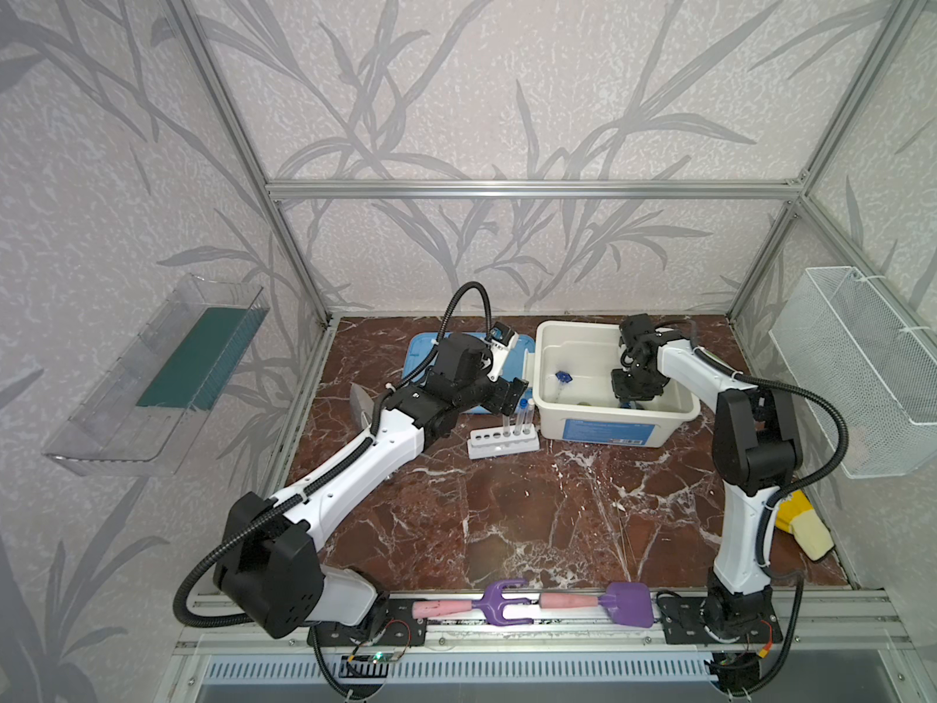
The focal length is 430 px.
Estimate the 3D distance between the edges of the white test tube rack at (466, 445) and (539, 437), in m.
0.162
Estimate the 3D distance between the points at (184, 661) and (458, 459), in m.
0.571
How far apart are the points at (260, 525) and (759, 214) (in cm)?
117.2
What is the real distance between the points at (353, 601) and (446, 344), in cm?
38.4
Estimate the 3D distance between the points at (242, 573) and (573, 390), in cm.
78.2
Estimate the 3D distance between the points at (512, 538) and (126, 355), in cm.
71.3
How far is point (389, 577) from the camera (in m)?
0.810
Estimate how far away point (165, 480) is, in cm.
72.0
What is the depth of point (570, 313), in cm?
127.8
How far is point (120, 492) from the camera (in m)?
0.639
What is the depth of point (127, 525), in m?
0.651
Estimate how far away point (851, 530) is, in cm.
87.3
